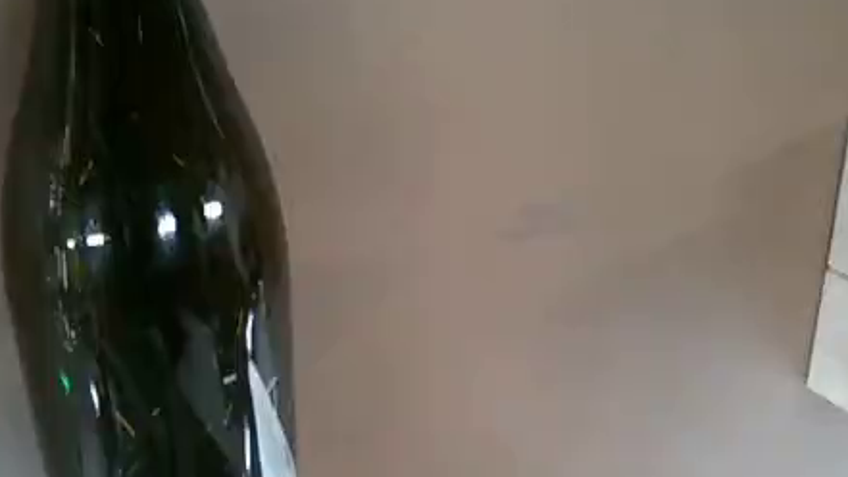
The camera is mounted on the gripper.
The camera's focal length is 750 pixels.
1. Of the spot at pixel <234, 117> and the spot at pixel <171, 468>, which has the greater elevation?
spot at pixel <171, 468>
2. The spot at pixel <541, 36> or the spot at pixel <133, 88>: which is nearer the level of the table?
spot at pixel <541, 36>
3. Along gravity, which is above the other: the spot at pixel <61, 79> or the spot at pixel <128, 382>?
spot at pixel <128, 382>
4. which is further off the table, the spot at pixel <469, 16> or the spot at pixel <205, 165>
spot at pixel <205, 165>
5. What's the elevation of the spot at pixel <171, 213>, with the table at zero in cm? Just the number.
6.8
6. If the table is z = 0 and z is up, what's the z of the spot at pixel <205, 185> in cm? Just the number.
6.5
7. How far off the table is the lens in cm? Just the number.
25.5
